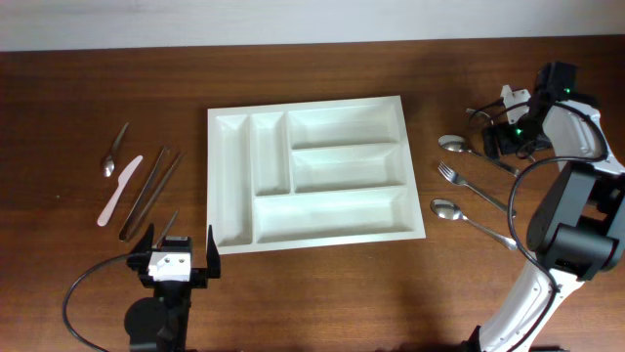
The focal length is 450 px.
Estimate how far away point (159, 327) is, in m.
0.582
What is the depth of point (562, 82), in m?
0.757
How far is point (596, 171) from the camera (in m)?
0.537
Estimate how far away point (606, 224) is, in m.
0.552
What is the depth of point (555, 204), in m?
0.542
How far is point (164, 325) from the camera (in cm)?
58.5
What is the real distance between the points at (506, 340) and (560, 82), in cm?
43.5
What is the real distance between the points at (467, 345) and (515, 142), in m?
0.397
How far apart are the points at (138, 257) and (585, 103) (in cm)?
72.6
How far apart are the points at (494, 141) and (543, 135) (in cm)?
12.0
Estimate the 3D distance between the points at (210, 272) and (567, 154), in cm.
56.7
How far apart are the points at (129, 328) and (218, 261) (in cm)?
17.5
